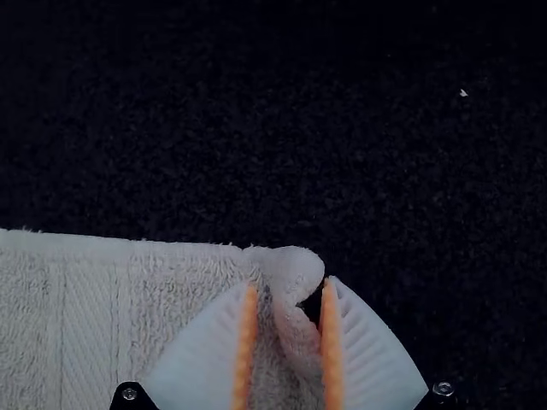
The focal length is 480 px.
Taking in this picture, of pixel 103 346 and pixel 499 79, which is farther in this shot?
pixel 499 79

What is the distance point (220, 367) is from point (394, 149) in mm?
80

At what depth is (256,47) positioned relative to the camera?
14.3cm

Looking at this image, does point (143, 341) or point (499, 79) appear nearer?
point (143, 341)

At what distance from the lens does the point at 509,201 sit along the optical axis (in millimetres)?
130

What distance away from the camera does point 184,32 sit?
0.14 m

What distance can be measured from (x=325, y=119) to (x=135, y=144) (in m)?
0.06

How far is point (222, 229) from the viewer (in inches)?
4.95

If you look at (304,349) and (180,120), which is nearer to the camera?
(304,349)

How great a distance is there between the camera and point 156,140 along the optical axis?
0.13 metres

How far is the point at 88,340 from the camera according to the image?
0.12 m

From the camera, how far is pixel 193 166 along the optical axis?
13.1cm

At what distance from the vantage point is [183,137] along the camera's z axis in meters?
0.13

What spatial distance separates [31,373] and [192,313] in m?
0.06

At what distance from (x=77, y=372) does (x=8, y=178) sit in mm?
66

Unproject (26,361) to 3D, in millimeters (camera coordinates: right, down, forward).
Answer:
(-74, 43, 112)

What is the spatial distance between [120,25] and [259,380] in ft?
0.41

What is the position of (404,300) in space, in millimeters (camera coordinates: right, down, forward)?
(33, 23, 121)

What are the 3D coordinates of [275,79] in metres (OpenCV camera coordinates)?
(-0.001, -0.041, 0.140)

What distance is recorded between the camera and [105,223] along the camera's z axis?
12.5 cm

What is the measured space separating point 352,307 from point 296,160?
4.7cm
